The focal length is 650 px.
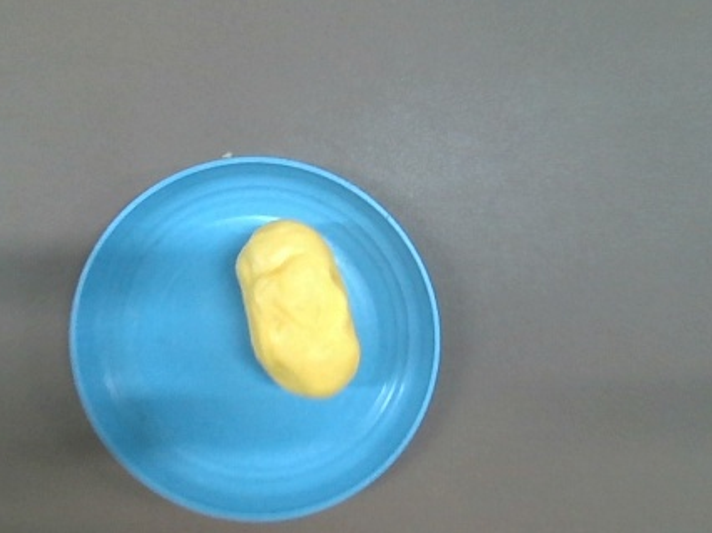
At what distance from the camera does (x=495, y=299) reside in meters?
0.374

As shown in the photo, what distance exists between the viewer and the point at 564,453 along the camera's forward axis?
38.3cm

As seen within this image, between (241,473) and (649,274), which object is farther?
(649,274)

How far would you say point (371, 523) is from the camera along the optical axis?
37.7 cm

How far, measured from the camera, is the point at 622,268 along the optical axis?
0.378 metres

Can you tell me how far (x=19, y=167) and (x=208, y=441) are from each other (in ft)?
0.610

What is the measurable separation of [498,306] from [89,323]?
22.7cm

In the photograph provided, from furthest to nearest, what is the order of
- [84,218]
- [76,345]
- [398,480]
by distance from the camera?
[398,480] → [84,218] → [76,345]

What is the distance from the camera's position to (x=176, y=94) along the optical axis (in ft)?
1.155

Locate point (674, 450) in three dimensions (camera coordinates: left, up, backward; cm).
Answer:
(-18.7, -10.9, -38.8)

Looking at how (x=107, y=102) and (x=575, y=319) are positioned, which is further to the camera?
(x=575, y=319)

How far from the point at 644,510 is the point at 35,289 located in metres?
0.379

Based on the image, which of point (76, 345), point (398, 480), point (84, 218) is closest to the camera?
point (76, 345)

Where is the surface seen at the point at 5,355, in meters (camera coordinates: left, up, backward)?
(0.202, -0.051, -0.353)

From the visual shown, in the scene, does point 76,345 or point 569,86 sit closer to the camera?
point 76,345

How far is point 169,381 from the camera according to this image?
13.89 inches

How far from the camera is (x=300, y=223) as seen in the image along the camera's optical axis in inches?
12.57

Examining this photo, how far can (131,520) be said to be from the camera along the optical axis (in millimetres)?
365

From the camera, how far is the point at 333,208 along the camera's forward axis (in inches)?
13.87

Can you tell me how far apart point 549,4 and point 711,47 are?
0.091 meters

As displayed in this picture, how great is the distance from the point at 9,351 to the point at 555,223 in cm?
31.9

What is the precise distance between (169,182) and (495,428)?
230 mm

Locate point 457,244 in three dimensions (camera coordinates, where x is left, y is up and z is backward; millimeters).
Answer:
(-55, 11, -370)
